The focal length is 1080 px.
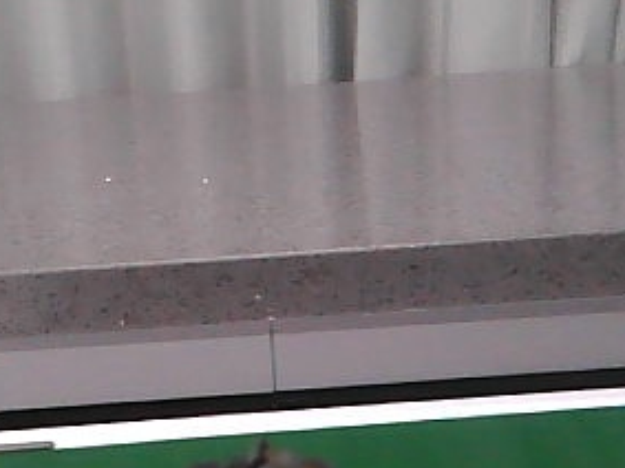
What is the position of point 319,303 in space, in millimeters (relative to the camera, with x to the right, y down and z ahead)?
(4, 39, 606)

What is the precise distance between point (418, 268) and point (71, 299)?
0.194 m

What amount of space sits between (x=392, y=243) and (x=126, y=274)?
0.486 ft

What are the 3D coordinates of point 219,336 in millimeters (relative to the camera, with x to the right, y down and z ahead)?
(-53, 59, 614)

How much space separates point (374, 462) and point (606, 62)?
2.658 ft

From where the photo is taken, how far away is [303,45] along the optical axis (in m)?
1.057

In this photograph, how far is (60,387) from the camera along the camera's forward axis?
621 millimetres

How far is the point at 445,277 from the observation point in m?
0.606

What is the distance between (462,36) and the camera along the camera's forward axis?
3.462 feet

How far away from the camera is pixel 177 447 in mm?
440

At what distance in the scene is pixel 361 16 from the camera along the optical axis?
3.431 feet

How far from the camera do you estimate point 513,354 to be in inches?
24.94

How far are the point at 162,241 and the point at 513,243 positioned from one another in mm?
200

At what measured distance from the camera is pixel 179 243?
62.5 cm

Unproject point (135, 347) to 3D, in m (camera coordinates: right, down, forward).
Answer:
(-0.101, 0.065, 0.613)

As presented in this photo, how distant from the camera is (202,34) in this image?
41.25 inches

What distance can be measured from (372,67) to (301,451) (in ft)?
2.226
